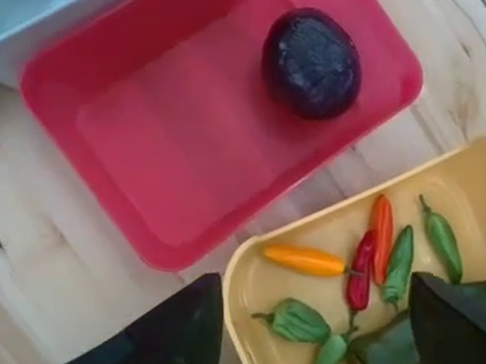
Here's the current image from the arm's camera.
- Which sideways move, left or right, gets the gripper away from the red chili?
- Left.
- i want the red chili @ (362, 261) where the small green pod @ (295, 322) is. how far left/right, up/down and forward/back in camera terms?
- 4.5 centimetres to the left; 3.8 centimetres down; 1.3 centimetres back.
